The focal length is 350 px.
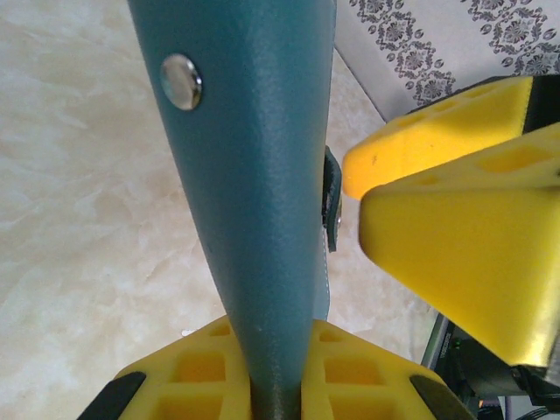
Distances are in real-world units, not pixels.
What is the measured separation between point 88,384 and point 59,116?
173 mm

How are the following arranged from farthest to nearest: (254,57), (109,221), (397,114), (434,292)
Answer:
(397,114) → (109,221) → (434,292) → (254,57)

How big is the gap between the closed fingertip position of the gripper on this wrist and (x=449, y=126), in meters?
0.09

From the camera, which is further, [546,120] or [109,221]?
[109,221]

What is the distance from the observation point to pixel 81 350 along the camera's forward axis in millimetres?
189

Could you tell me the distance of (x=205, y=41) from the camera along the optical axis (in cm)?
3.9

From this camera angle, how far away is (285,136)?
44 mm

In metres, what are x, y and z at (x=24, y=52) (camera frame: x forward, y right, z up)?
(0.237, -0.174, 0.112)

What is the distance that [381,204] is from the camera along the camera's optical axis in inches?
2.79

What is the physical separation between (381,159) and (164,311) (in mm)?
176

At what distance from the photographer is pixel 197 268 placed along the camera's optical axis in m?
0.25

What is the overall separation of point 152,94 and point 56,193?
12.4 cm

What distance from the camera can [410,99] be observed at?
0.62 metres

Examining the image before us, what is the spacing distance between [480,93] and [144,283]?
209mm

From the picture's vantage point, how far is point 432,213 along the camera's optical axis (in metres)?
0.06

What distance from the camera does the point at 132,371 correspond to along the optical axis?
0.212 feet

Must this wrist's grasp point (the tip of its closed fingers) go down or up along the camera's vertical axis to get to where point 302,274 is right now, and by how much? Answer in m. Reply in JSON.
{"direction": "up", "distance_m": 0.025}

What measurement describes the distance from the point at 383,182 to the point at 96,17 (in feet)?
0.98

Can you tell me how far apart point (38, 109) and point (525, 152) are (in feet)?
0.88

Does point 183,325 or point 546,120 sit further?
point 183,325

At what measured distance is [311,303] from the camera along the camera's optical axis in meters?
0.06

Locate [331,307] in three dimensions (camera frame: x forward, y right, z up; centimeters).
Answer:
(32.3, 5.3, -8.9)

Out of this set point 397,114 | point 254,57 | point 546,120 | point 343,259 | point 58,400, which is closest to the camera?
point 254,57

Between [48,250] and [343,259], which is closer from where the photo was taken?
[48,250]

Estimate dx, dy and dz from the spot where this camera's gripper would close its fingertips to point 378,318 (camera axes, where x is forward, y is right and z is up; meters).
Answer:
(0.265, 0.108, -0.077)

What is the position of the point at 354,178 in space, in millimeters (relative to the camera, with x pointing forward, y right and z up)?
(118, 28, 12)

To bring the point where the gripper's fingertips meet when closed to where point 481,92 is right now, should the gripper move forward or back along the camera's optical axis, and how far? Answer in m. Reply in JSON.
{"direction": "forward", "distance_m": 0.021}
